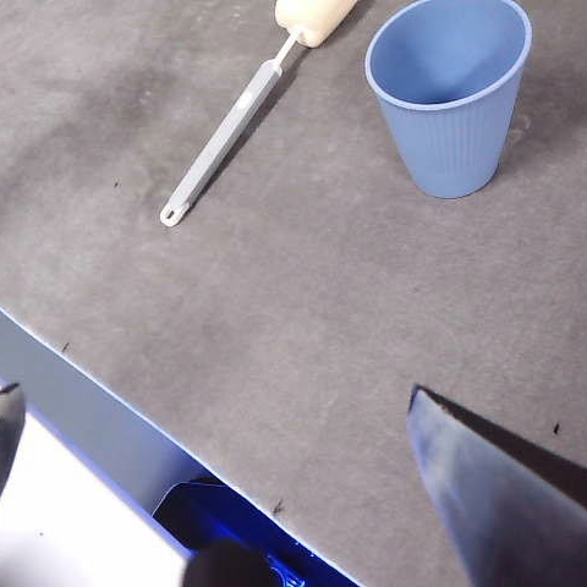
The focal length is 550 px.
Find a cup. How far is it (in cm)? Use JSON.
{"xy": [449, 92], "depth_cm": 35.5}
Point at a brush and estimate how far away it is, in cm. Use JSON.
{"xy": [223, 141], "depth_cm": 45.2}
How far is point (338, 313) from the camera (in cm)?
37.4
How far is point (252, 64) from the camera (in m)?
0.500
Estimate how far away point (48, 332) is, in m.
0.467
